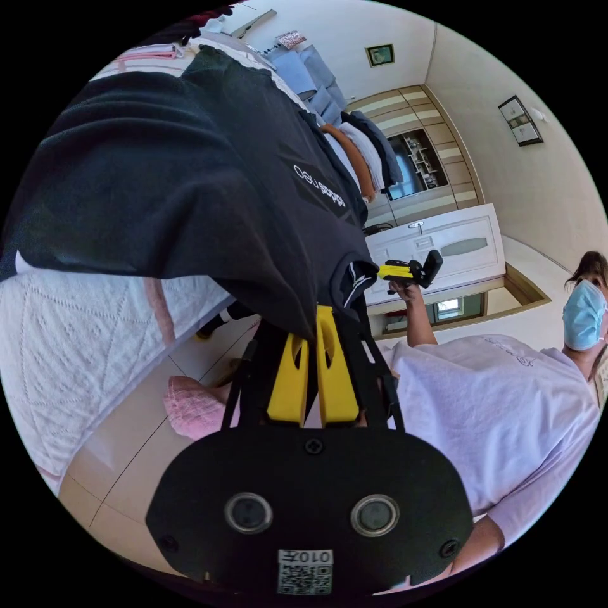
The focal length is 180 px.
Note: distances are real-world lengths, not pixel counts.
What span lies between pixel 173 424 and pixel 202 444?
1.407ft

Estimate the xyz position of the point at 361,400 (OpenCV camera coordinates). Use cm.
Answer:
(2.3, 3.7, 6.5)

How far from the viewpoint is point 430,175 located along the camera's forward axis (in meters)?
2.556

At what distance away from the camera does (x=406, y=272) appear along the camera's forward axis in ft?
1.420

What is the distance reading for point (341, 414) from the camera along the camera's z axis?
0.201ft

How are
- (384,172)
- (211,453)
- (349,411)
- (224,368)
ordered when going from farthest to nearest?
(224,368)
(384,172)
(349,411)
(211,453)

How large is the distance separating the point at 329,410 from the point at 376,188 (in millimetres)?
822

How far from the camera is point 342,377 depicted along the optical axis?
75 mm

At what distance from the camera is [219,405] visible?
1.080ft

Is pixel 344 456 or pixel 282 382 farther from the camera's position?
pixel 282 382

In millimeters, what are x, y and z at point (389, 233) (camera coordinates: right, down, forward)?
(1073, -990, 2014)

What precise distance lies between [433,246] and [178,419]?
8.786ft

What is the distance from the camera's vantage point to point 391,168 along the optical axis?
518mm

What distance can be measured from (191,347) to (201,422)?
1.449 ft

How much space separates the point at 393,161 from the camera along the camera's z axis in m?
0.508

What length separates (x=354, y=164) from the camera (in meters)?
0.550

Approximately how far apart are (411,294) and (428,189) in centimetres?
399.7

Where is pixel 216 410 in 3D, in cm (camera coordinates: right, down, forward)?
(-19.4, 21.5, 32.1)

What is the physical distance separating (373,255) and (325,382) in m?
2.425

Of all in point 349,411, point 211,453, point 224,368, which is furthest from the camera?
point 224,368

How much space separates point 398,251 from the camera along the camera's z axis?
206.4cm

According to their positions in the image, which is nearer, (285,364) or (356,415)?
(356,415)

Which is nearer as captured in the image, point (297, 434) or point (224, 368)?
point (297, 434)
